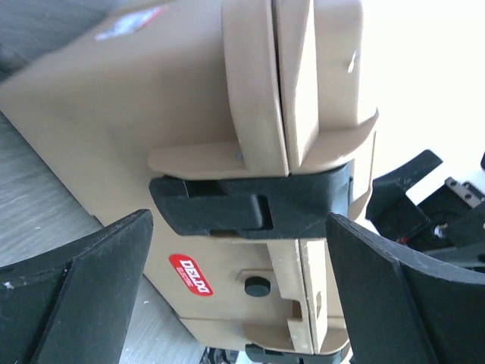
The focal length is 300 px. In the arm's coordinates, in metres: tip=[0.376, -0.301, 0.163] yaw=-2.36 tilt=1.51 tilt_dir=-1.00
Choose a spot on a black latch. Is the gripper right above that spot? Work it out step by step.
Black latch: pixel (285, 208)
Going straight down, the gripper lands at: (13, 236)
Offset right in the picture: about 0.009 m
Offset up in the picture: about 0.006 m
Picture right, in the arm's axes = (cos(yaw), sin(yaw)) = (cos(-2.36), sin(-2.36)) = (-0.710, -0.704)
Picture up, in the arm's axes = (-sin(yaw), cos(yaw)) = (0.704, -0.710)
Move = offset right * picture right + offset up * picture up = 0.009 * (-0.710, -0.704) + 0.006 * (0.704, -0.710) = (-0.002, -0.011) m
Goal = tip + move = (0.376, -0.301) + (-0.002, -0.011) = (0.374, -0.312) m
Length of the move = sqrt((-0.002)^2 + (-0.011)^2) = 0.011 m
Lined up (within 0.02 m)? 0.011 < 0.02, so yes
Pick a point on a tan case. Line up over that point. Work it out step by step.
Tan case: pixel (177, 98)
Going straight down, the gripper lands at: (13, 236)
Offset right in the picture: about -0.038 m, ignoring height (the point only appears right of the landing spot because of the viewpoint)
Offset up in the picture: about 0.049 m
Picture right, in the arm's axes = (cos(yaw), sin(yaw)) = (cos(-2.36), sin(-2.36)) = (-0.710, -0.704)
Picture up, in the arm's axes = (-sin(yaw), cos(yaw)) = (0.704, -0.710)
Move = offset right * picture right + offset up * picture up = -0.038 * (-0.710, -0.704) + 0.049 * (0.704, -0.710) = (0.061, -0.008) m
Goal = tip + move = (0.376, -0.301) + (0.061, -0.008) = (0.437, -0.309) m
Length of the move = sqrt(0.061^2 + (-0.008)^2) = 0.062 m
Lined up to begin with (within 0.02 m)? 0.062 >= 0.02, so no
